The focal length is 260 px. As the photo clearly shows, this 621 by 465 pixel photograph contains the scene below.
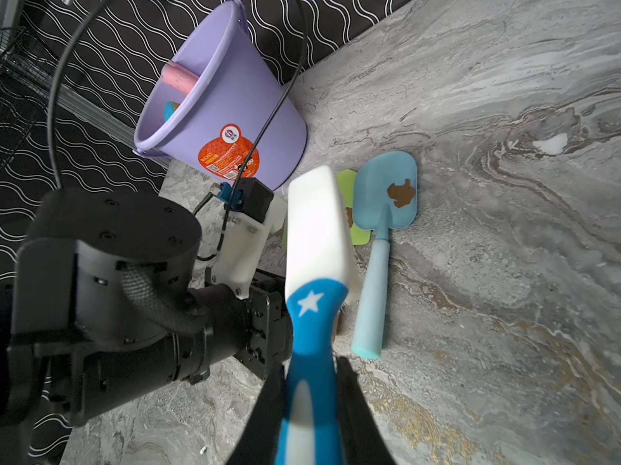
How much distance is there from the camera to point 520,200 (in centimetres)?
21.8

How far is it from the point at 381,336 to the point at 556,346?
0.12 meters

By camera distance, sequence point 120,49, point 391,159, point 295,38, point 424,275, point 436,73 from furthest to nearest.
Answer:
point 120,49, point 295,38, point 436,73, point 391,159, point 424,275

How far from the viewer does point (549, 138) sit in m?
0.22

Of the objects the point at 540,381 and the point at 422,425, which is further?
the point at 422,425

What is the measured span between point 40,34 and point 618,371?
97.1 cm

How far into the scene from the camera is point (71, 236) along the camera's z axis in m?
0.10

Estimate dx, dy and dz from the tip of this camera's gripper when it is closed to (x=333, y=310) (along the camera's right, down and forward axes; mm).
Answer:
(5, -20, 11)

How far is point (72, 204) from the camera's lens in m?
0.12

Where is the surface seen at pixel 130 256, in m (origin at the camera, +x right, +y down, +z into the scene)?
(-0.077, 0.010, 0.111)

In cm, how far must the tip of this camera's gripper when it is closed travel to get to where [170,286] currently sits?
8.4

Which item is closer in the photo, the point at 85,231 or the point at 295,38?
the point at 85,231

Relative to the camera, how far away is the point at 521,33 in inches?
10.62

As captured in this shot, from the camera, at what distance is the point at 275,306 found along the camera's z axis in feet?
0.67

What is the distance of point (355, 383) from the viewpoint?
0.08m

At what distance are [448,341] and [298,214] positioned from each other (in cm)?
16.1

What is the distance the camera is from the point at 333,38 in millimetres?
493

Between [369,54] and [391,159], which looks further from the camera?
[369,54]

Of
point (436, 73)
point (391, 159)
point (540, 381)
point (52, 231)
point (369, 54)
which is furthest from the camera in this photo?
point (369, 54)

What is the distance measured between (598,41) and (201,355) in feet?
1.34

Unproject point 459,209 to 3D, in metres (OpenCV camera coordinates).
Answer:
(0.140, -0.020, 0.244)

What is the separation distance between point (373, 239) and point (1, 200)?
2.533 ft

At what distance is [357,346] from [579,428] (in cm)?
13.9

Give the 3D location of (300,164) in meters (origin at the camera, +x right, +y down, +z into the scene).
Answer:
(-0.017, -0.101, 0.411)

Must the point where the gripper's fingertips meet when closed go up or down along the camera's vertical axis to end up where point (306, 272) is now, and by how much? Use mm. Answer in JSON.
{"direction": "up", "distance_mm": 32}

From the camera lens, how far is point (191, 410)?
0.35 m

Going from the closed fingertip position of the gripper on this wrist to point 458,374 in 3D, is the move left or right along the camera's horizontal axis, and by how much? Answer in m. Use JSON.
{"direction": "right", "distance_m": 0.109}
